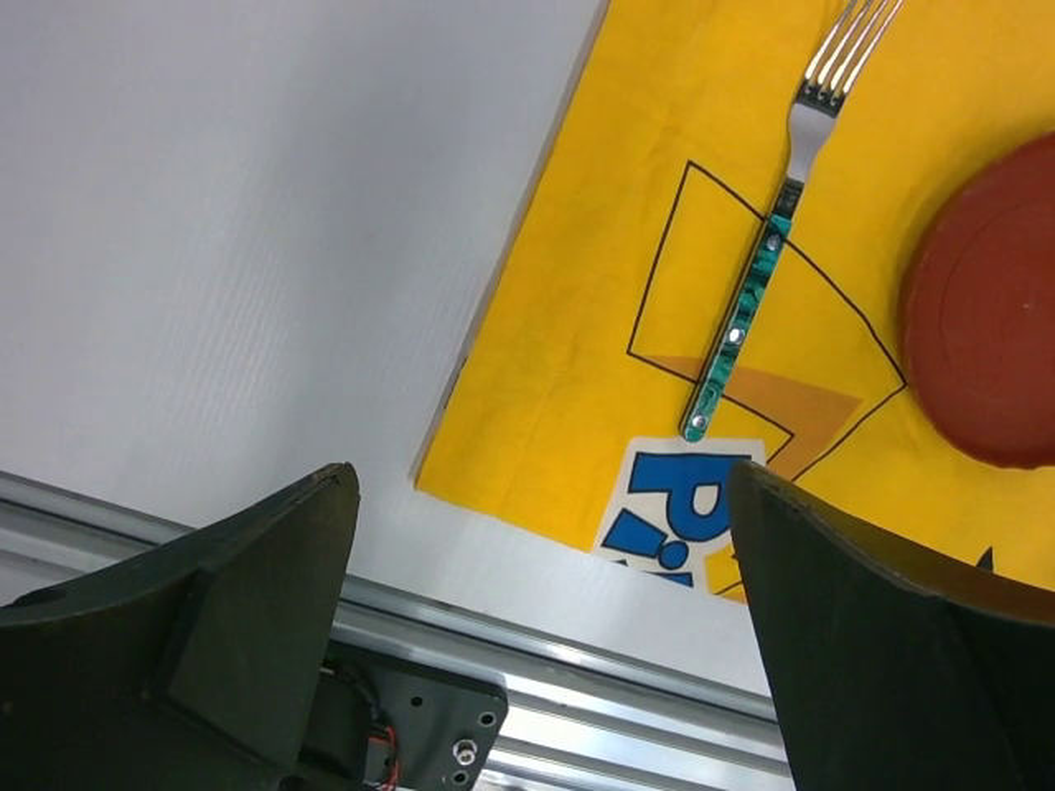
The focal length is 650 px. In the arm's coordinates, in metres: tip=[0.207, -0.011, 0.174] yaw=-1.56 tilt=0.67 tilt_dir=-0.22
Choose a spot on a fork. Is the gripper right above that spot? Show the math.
Fork: pixel (848, 45)
Spot straight below the gripper: (483, 364)
Offset right in the picture ≈ 0.168 m
Offset up in the picture ≈ 0.143 m
Picture right, in the arm's axes = (cos(yaw), sin(yaw)) = (cos(-1.56), sin(-1.56)) = (0.011, -1.000)
Picture up, in the arm's axes = (-sin(yaw), cos(yaw)) = (1.000, 0.011)
Move = offset right · picture right + offset up · picture up = 0.168 · (0.011, -1.000) + 0.143 · (1.000, 0.011) = (0.145, -0.166) m
Goal = tip + move = (0.207, -0.011) + (0.145, -0.166) = (0.352, -0.177) m
Distance to move = √(0.145² + (-0.166)²) = 0.220 m
Lined up (within 0.02 m)? 0.220 ≥ 0.02, so no
